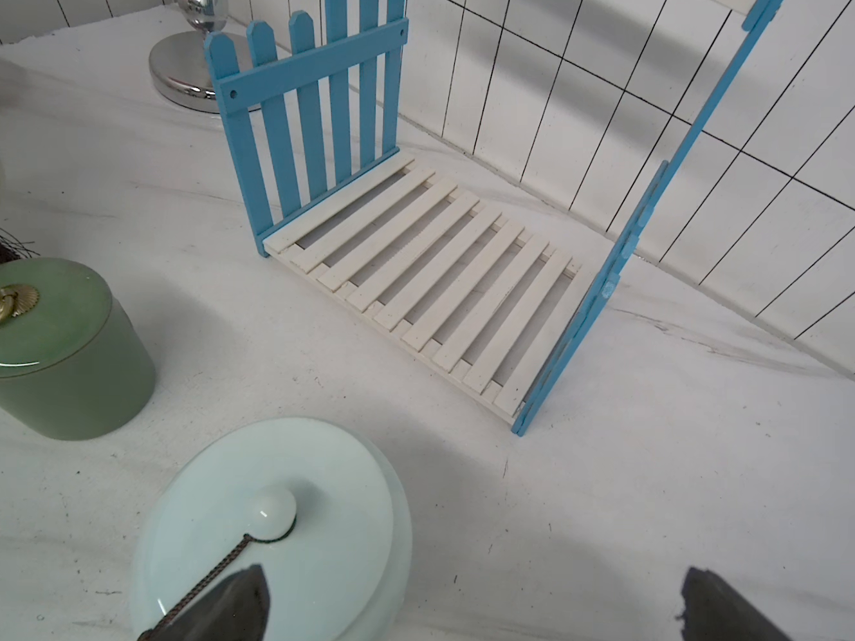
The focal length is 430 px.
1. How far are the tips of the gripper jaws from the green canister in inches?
11.4 inches
